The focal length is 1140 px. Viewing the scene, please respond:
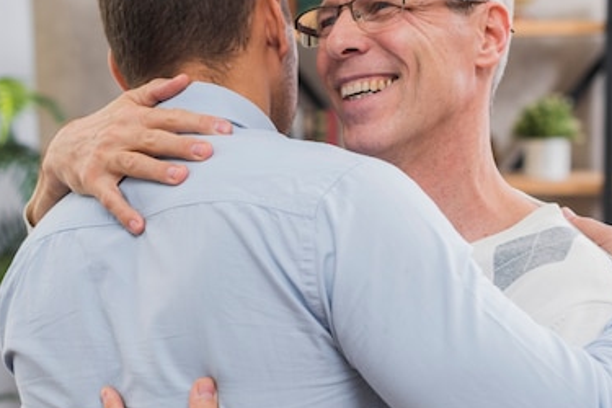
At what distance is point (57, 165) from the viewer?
44.6 inches

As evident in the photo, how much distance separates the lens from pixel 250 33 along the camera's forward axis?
41.5 inches

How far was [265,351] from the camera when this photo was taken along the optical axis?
939mm

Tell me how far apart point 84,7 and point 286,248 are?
3.37 meters

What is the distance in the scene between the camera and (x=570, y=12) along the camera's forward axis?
373cm

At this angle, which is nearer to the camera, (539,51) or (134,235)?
(134,235)

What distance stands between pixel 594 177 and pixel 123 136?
2.73 metres

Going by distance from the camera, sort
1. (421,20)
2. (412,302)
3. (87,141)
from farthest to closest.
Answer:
(421,20) → (87,141) → (412,302)

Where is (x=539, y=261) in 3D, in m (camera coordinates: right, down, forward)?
(0.24, 0.06, 1.17)

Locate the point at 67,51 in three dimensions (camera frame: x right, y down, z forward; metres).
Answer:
(-0.86, -0.55, 4.11)

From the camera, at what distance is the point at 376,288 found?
2.96 feet

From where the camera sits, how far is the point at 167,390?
3.18 ft

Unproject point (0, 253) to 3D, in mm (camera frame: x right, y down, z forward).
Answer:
(-823, 134, 3051)

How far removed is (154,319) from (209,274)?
6 cm

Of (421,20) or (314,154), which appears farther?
(421,20)

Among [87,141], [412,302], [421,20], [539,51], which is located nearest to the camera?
[412,302]

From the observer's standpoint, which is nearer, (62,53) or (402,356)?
(402,356)

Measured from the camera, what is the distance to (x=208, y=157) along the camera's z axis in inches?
38.5

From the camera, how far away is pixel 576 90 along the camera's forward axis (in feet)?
12.1

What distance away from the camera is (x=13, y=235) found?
3.13m

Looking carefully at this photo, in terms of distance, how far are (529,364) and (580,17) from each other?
3.01 meters

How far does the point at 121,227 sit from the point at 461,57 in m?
0.52

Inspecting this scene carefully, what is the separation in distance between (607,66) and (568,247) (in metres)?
2.42
